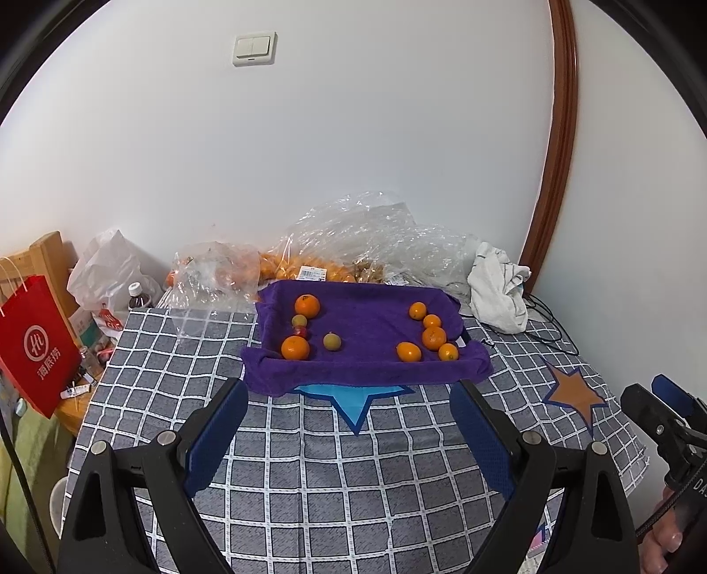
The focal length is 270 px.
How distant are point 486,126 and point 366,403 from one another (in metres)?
0.668

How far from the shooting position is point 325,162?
1.720 ft

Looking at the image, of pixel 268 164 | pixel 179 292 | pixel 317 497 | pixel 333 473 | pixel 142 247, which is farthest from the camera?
pixel 142 247

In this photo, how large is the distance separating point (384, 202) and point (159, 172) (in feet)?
1.786

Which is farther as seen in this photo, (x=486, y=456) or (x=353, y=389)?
(x=353, y=389)

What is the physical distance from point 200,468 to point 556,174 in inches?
35.03

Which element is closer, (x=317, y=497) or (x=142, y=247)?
(x=317, y=497)

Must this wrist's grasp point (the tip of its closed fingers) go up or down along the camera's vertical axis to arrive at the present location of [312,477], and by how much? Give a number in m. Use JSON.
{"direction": "down", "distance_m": 0.146}

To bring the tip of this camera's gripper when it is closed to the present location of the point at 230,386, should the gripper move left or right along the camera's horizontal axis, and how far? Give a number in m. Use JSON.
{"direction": "left", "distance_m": 0.046}

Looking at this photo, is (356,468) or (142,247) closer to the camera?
(356,468)

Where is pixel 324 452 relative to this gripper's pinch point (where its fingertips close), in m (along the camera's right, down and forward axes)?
(-0.027, 0.131, 0.146)

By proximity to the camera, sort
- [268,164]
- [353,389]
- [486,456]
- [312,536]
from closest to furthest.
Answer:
[486,456]
[312,536]
[353,389]
[268,164]

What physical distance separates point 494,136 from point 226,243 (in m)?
0.694

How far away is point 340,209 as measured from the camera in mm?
565

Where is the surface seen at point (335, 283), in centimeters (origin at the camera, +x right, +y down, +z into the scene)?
(-2.6, -4.3, 51.0)

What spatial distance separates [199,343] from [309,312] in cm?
19.0

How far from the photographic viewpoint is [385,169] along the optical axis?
548 millimetres

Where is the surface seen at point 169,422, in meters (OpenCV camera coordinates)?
(-0.226, 0.145, 0.263)

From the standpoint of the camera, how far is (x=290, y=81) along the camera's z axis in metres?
0.406

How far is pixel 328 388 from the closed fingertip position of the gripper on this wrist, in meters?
0.239

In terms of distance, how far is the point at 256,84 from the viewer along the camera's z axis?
15.59 inches

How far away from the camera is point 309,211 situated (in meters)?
0.561

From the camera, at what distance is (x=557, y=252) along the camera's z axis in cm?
59.9

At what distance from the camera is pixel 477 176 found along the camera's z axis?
57.4 centimetres

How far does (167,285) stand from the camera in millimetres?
490

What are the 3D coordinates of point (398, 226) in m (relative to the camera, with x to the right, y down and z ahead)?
(0.114, -0.184, 0.599)

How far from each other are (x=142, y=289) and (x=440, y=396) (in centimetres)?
62.2
